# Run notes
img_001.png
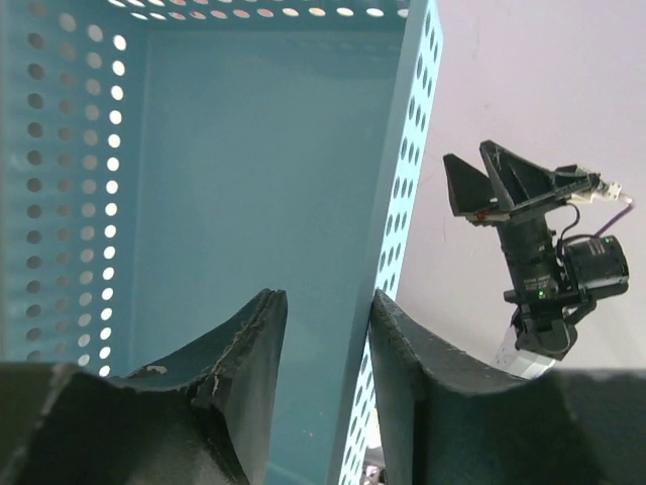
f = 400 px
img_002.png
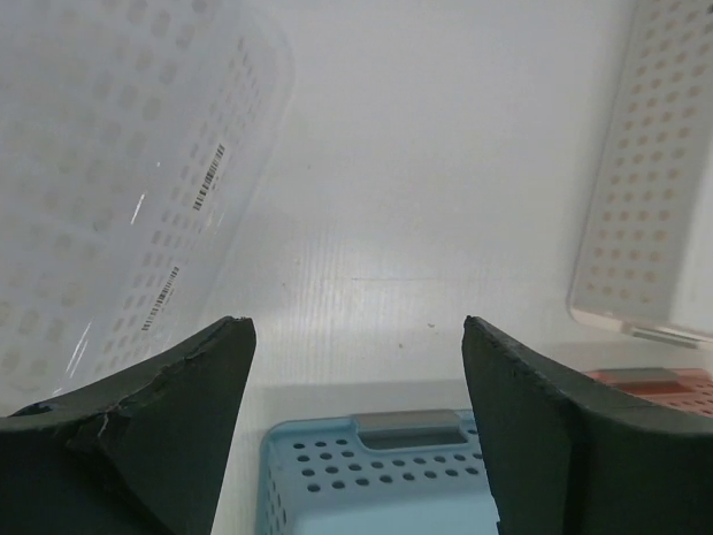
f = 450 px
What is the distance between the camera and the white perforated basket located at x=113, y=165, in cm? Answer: 17.0 cm.
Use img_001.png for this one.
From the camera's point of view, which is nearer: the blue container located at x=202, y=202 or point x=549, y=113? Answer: The blue container located at x=202, y=202.
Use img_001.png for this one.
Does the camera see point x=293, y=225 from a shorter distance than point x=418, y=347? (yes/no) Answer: No.
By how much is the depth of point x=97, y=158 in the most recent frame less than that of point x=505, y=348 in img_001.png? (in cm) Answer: 39.0 cm.
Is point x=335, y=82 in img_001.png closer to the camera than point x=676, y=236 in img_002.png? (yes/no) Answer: Yes.
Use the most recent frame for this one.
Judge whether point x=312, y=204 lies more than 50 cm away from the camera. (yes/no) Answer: No.
